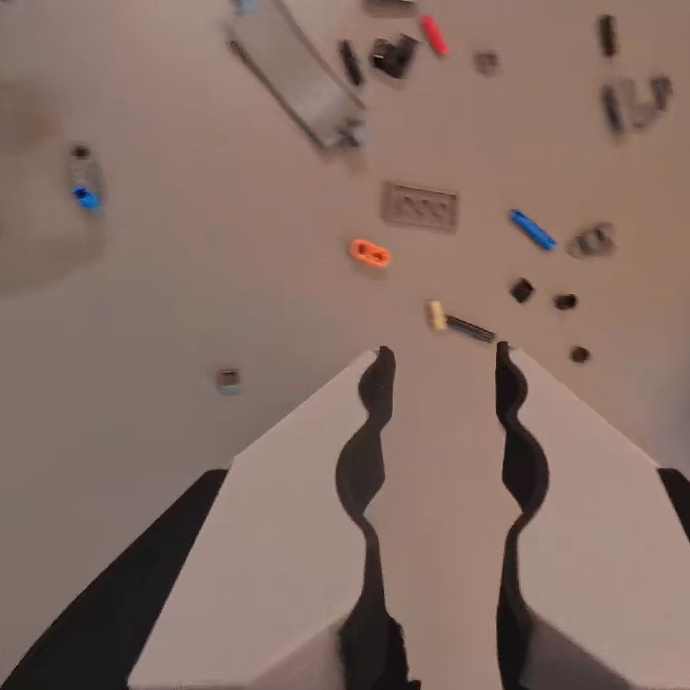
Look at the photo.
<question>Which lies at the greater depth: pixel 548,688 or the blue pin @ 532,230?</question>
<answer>blue pin @ 532,230</answer>
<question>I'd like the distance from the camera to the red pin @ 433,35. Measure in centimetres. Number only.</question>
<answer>25.0</answer>
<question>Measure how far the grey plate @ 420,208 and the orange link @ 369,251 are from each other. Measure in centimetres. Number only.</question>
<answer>3.1</answer>
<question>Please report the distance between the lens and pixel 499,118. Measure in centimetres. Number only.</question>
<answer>25.7</answer>
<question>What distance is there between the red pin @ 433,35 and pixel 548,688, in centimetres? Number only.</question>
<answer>25.1</answer>
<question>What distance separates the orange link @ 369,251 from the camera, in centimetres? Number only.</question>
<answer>24.4</answer>
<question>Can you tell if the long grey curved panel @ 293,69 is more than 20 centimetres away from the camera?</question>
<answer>yes</answer>
